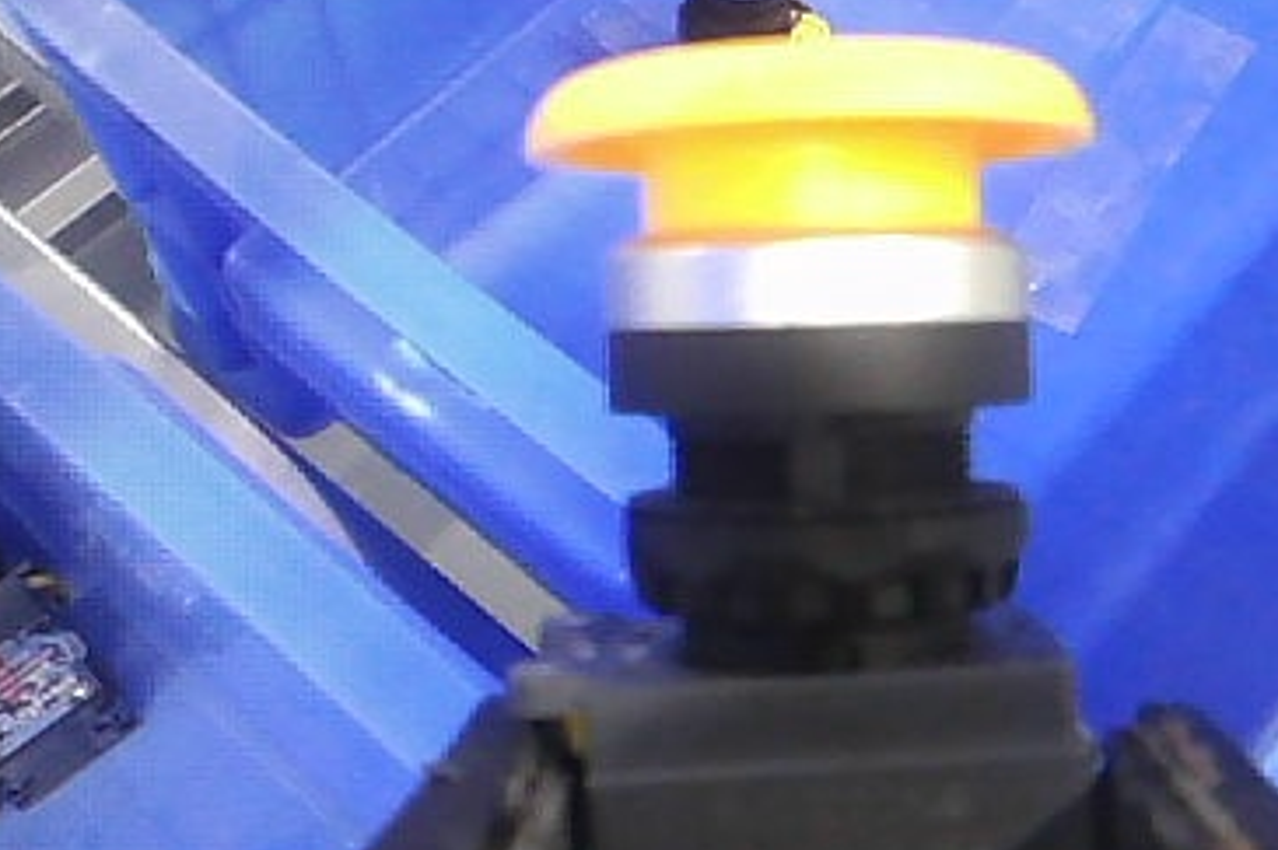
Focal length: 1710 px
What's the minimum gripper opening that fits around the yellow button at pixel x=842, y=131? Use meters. 0.011 meters.
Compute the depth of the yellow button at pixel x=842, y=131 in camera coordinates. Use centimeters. 10.5 centimeters.
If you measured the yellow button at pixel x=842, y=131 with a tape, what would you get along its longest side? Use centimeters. 3.6 centimeters.
